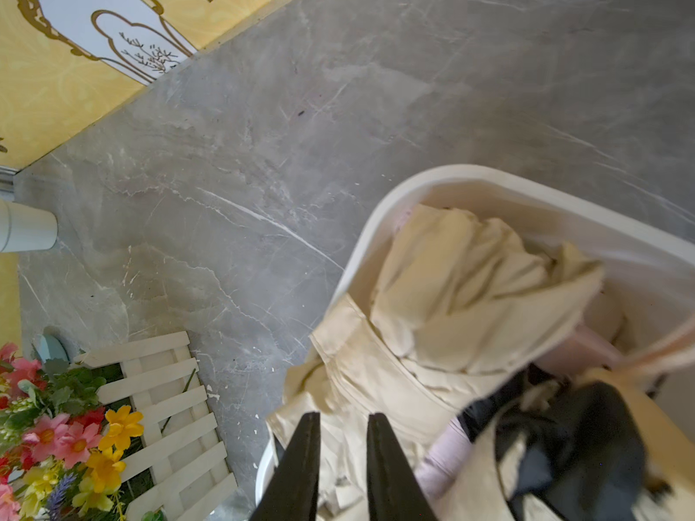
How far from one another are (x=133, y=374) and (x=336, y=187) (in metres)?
0.300

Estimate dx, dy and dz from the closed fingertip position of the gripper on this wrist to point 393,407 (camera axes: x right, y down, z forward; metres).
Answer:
(0.025, 0.017, 0.051)

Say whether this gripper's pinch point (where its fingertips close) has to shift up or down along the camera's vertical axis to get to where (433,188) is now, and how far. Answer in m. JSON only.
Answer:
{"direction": "up", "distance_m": 0.086}

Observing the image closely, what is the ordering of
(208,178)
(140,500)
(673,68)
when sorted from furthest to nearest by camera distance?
1. (208,178)
2. (140,500)
3. (673,68)

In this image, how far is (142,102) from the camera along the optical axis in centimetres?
45.5

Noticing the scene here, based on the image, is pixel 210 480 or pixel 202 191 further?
pixel 202 191

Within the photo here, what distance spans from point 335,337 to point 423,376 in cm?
4.9

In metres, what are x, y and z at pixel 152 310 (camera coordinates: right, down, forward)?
(-0.297, 0.071, 0.433)

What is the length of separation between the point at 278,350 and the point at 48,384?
0.209 m

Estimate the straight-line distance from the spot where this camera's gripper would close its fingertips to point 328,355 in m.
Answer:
0.070

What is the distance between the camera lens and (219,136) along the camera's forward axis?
1.285 feet

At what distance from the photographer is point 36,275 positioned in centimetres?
57.3

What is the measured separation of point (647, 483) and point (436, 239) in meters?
0.106

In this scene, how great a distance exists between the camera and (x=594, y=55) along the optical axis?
0.239 metres

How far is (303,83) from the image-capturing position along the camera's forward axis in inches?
13.49

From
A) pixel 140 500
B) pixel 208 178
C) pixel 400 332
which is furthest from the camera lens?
pixel 208 178

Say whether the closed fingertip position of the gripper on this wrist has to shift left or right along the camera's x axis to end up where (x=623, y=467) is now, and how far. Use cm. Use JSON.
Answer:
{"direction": "right", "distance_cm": 9.3}

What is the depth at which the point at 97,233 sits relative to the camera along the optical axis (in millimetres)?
493

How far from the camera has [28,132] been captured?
504mm

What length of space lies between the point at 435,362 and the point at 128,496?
32.4 centimetres

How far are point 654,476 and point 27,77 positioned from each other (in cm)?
71.8

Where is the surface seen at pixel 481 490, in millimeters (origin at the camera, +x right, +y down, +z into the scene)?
(58, 93, 129)

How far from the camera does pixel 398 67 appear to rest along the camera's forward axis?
0.300 meters

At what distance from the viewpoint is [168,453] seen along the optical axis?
30.8 centimetres

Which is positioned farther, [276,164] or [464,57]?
[276,164]

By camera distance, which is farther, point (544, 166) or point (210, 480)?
point (210, 480)

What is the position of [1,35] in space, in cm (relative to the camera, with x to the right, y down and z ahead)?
(-43.4, -26.2, 35.3)
